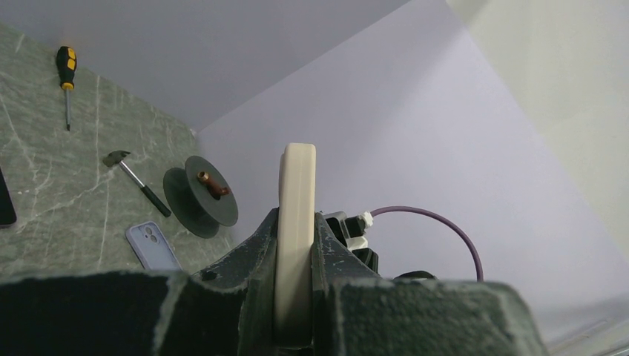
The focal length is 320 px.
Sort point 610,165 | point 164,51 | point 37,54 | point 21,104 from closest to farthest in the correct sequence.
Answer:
point 21,104 < point 37,54 < point 164,51 < point 610,165

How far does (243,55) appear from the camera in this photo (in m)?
0.863

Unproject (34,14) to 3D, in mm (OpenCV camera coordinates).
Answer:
(-490, -291, 558)

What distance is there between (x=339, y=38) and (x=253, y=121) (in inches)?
14.49

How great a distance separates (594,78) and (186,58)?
3.486ft

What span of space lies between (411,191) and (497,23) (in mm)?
547

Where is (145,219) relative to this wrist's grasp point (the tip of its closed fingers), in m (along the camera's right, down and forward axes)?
(-0.319, 0.058, 0.465)

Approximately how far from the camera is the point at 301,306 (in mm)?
93

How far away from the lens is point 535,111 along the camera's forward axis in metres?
0.854

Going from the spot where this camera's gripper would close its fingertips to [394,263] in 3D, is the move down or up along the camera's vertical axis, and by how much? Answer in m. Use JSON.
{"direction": "down", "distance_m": 0.205}

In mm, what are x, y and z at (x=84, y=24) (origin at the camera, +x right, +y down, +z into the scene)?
(-440, -298, 607)

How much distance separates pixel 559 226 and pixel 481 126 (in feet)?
1.038

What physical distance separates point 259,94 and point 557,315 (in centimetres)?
101.4

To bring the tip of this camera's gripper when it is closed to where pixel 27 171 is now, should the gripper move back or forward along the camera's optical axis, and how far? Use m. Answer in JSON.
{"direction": "forward", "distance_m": 0.296}

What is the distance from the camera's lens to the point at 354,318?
0.108ft

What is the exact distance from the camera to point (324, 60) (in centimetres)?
100.3

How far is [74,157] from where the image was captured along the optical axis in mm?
533

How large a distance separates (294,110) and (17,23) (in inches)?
25.16

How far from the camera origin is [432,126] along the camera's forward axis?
0.897 metres

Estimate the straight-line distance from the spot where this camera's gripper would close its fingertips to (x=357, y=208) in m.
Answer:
0.768

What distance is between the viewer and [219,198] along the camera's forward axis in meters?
0.805

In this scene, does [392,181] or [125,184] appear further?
[392,181]

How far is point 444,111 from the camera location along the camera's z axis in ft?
2.943

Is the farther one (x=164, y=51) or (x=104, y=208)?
(x=164, y=51)

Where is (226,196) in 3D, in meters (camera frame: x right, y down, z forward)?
(-0.230, 0.043, 0.846)

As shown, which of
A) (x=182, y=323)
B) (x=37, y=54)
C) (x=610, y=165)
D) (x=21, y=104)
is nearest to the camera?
(x=182, y=323)
